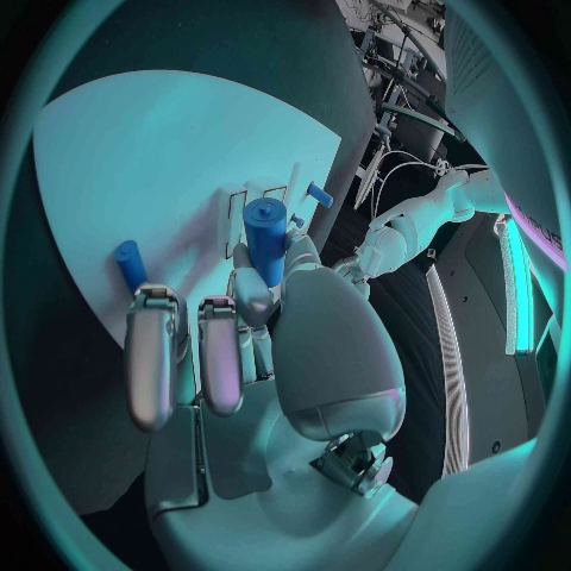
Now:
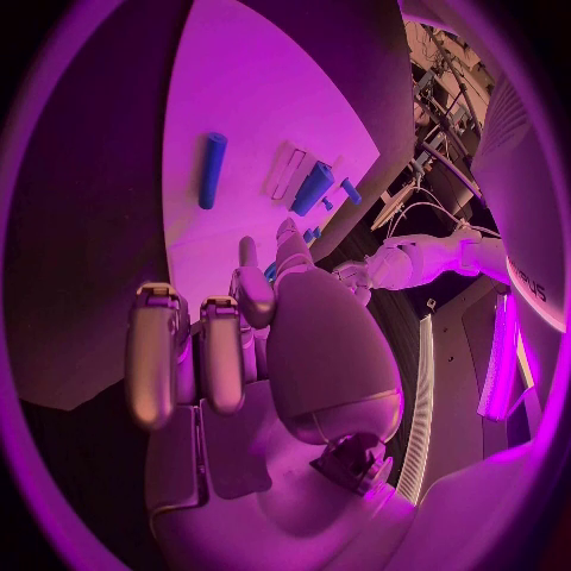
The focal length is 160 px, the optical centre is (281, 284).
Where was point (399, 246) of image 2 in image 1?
[387, 224]
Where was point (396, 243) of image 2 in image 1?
[383, 221]
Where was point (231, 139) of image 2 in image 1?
[147, 234]
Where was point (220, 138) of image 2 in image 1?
[128, 250]
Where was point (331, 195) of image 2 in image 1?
[299, 209]
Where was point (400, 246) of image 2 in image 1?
[388, 224]
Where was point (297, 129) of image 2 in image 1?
[227, 167]
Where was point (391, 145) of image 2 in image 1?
[351, 122]
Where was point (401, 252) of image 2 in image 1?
[391, 230]
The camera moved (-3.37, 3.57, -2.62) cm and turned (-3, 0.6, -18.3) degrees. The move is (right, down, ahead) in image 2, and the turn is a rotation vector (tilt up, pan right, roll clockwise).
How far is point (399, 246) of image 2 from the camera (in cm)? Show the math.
In image 1: (387, 224)
Lens distortion: too large to triangulate
Depth by eye: about 36.3 cm
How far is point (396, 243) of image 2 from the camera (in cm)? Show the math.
In image 1: (383, 221)
Lens distortion: too large to triangulate
Depth by eye: about 35.8 cm
